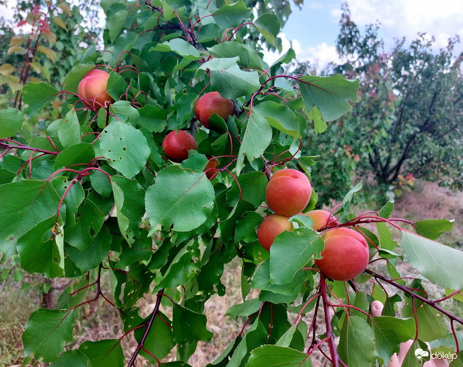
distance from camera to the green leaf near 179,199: 319mm.
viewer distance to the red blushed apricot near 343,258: 320mm.
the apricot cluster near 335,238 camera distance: 332mm.
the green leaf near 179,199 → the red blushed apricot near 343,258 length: 156mm.
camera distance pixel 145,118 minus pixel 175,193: 123mm.
